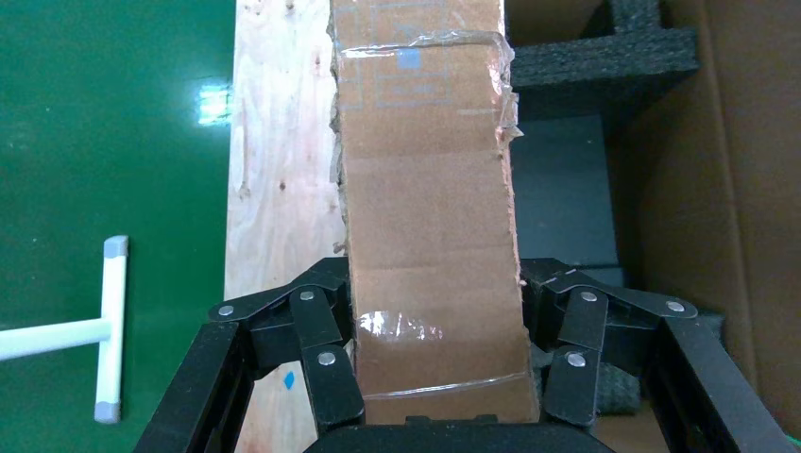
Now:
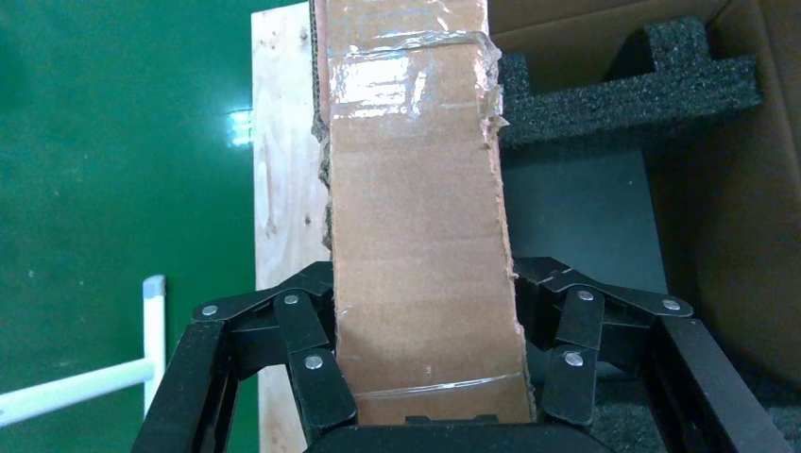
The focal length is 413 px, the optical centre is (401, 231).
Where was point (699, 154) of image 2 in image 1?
[648, 118]
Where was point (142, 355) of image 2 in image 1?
[98, 315]
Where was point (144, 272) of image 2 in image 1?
[106, 231]
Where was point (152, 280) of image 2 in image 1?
[114, 240]
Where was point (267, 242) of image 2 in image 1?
[240, 205]
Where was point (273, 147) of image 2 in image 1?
[251, 112]
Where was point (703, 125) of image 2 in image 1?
[652, 88]
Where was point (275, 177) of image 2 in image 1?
[252, 142]
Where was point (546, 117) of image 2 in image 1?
[522, 67]
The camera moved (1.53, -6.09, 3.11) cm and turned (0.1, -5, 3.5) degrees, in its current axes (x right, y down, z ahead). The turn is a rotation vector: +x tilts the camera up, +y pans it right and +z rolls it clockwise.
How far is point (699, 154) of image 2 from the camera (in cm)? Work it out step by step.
Match in image 1: (648, 118)
Lens distortion: small
With the camera's turn undone = (648, 118) rotated by (-0.1, 5, -3.5) degrees = (692, 95)
Disparity in y = 95 − 154 = -59 px
Pixels from centre = 95 − 231 = -136 px
Depth = (focal length × move down − pixels from centre × move ahead) ÷ disparity = (413 × (-6.09) − (-136) × 3.11) ÷ (-59) = (-2515.17 − (-422.96)) ÷ (-59) = -2092.21 ÷ (-59) = 35.5 cm
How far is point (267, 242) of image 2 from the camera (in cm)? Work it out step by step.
Match in image 1: (240, 205)
Lens distortion: small
With the camera's turn undone = (240, 205) rotated by (-0.1, 5, -3.5) degrees = (279, 215)
Disparity in y = 215 − 242 = -27 px
Pixels from centre = 215 − 231 = -16 px
Depth = (focal length × move down − pixels from centre × move ahead) ÷ disparity = (413 × (-6.09) − (-16) × 3.11) ÷ (-27) = (-2515.17 − (-49.76)) ÷ (-27) = -2465.41 ÷ (-27) = 91.3 cm
